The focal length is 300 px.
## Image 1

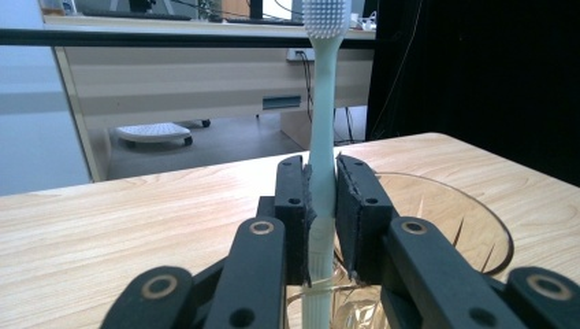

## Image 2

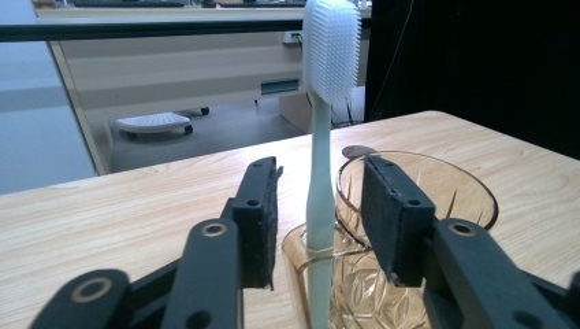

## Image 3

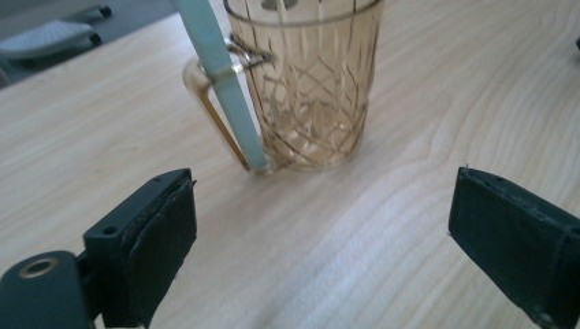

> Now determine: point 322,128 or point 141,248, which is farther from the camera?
point 322,128
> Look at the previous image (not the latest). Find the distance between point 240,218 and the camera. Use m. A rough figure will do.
0.07 metres
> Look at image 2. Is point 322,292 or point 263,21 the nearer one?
point 322,292
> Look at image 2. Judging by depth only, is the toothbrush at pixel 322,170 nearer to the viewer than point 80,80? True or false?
true
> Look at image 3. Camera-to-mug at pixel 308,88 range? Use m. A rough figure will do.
0.15 metres
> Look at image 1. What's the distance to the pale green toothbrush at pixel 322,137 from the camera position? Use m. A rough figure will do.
0.10 metres
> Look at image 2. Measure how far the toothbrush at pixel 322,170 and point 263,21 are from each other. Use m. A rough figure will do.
1.05 metres
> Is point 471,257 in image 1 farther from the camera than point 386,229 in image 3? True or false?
false
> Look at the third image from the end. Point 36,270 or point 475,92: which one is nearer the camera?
point 36,270
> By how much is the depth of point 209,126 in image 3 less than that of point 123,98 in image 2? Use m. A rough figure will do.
1.00 metres
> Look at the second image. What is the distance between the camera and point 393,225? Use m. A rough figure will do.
0.08 metres
